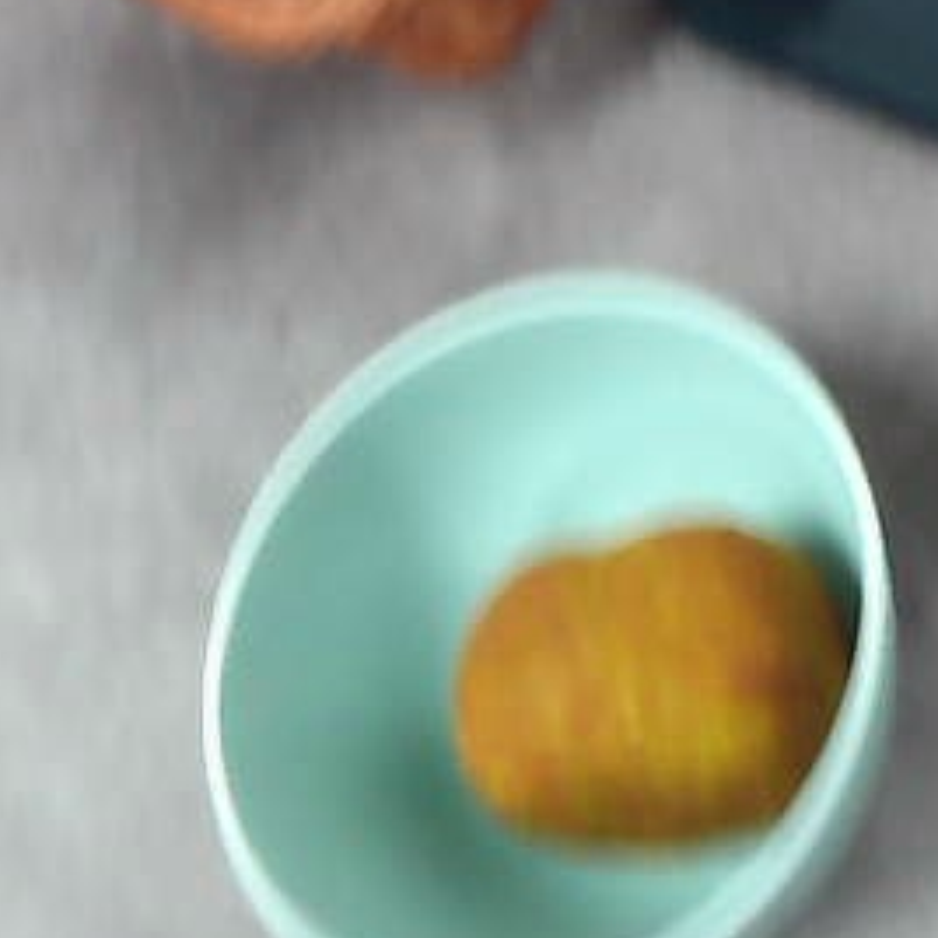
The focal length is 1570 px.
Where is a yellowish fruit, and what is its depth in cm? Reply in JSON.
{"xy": [652, 684], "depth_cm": 24.4}
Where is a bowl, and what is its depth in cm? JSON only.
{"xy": [313, 750], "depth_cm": 28.1}
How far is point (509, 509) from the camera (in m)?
0.30
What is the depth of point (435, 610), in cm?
30.2
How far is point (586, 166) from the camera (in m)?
0.34
